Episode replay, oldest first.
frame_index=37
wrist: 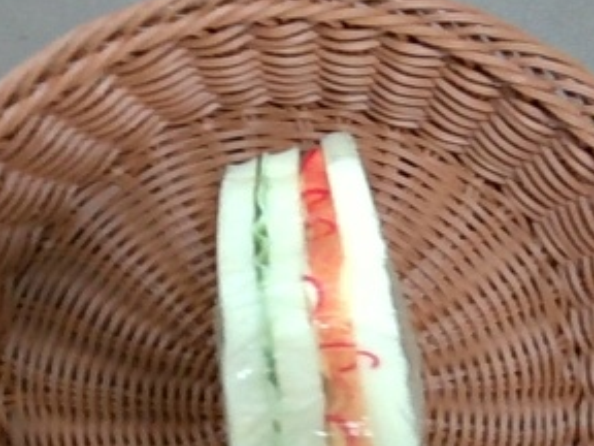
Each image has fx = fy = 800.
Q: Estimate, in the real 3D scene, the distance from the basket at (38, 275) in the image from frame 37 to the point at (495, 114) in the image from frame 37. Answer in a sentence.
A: The vector from the basket at (38, 275) in the image from frame 37 to the point at (495, 114) in the image from frame 37 has a length of 17.2 cm.
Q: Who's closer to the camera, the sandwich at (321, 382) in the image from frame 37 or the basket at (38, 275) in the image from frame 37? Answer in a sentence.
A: Out of the sandwich at (321, 382) in the image from frame 37 and the basket at (38, 275) in the image from frame 37, closest to the camera is the sandwich.
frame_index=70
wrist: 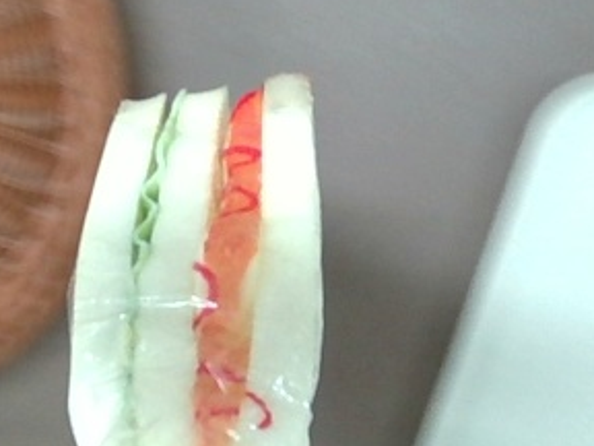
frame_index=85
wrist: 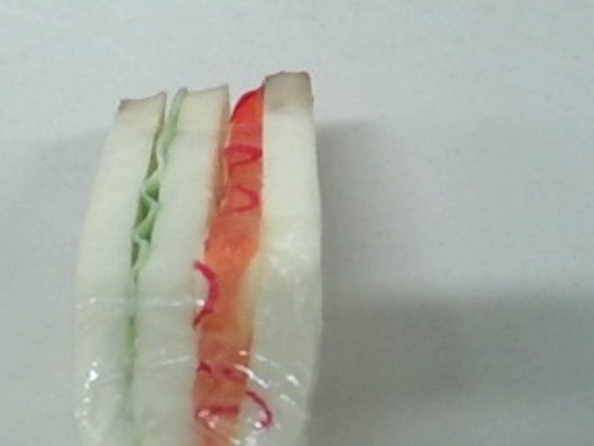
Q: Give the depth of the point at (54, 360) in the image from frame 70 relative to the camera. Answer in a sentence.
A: Seen from the camera, the point at (54, 360) in the image from frame 70 lies at a depth of 40.5 cm.
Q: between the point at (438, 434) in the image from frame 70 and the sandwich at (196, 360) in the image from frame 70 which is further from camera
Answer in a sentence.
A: Of the pair the point at (438, 434) in the image from frame 70 and the sandwich at (196, 360) in the image from frame 70, the one farther out is the point at (438, 434) in the image from frame 70.
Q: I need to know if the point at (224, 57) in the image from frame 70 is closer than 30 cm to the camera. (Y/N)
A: N.
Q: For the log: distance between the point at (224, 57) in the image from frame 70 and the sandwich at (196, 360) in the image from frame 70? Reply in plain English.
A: Straight-line distance, the point at (224, 57) in the image from frame 70 to the sandwich at (196, 360) in the image from frame 70: 26.8 cm.
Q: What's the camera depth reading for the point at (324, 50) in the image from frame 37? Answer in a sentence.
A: The point at (324, 50) in the image from frame 37 sits 26.2 cm from the camera.
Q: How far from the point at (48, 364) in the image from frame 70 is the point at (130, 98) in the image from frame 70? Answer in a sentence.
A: The straight-line distance between the point at (130, 98) in the image from frame 70 and the point at (48, 364) in the image from frame 70 is 14.4 cm.
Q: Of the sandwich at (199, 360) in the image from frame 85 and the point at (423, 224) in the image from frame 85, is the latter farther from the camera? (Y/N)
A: Y.
